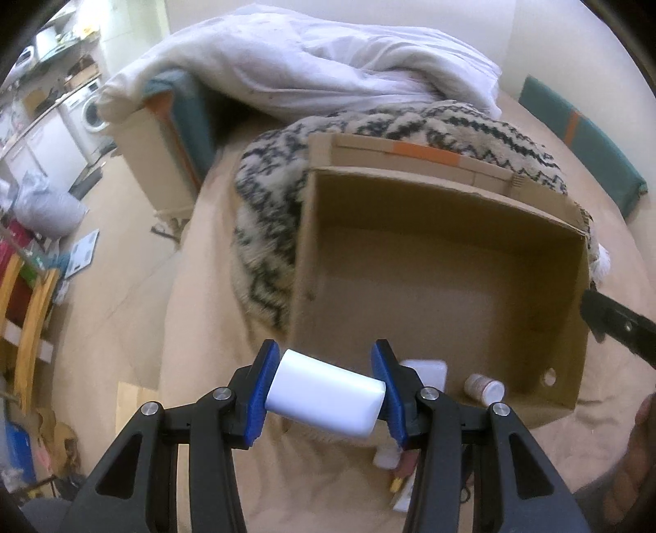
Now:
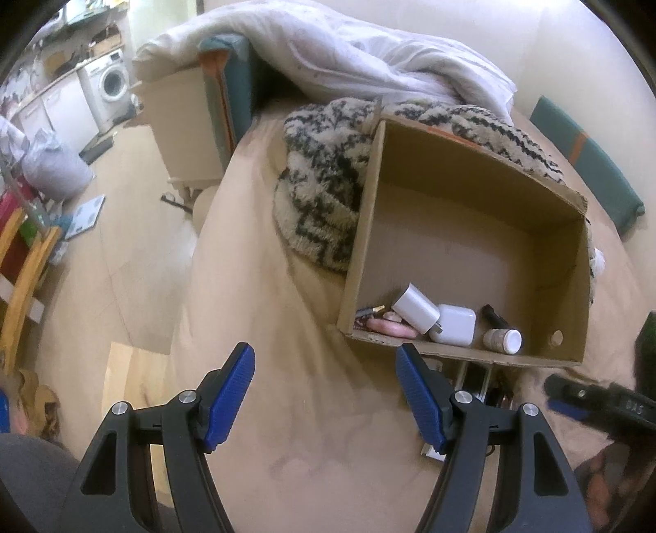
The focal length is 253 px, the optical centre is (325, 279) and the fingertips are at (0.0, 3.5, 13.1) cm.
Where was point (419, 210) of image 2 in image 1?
[383, 253]
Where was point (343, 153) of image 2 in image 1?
[296, 195]
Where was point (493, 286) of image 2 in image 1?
[475, 328]
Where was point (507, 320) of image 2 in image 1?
[491, 364]
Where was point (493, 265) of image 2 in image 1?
[474, 303]
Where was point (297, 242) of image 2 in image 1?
[252, 307]
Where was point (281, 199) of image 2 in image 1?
[235, 258]
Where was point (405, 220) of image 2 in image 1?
[368, 269]
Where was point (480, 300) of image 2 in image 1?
[459, 347]
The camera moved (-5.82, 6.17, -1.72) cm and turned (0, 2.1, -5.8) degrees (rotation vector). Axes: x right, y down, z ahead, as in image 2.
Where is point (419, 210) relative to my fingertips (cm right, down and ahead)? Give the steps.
Match in image 1: (383, 253)
Lens distortion: too large to triangulate
Estimated depth ≈ 28.0 cm
Right of the camera ≈ 11.2 cm
Down from the camera ≈ -8.3 cm
From the fingertips = (right, down, depth) - fingertips = (11.2, -8.3, 28.0) - (0.0, 3.5, 13.1) = (11.2, -11.8, 14.9) cm
Would the fingertips close on that exact spot? no
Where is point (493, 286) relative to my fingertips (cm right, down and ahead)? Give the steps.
Match in image 1: (475, 328)
Lens distortion: too large to triangulate
Estimated depth ≈ 26.6 cm
Right of the camera ≈ 21.1 cm
Down from the camera ≈ 1.0 cm
From the fingertips = (right, down, depth) - fingertips = (21.1, 1.0, 26.6) - (0.0, 3.5, 13.1) = (21.1, -2.5, 13.5) cm
Would the fingertips close on that exact spot? no
